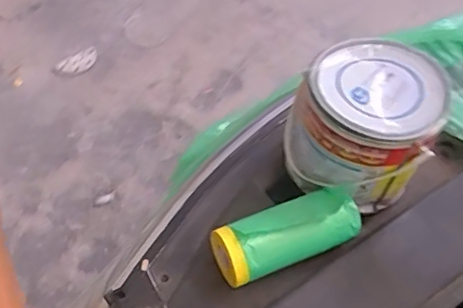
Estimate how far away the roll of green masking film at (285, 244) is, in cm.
63.3
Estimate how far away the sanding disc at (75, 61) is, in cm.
170.1
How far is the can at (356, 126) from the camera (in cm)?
65.5
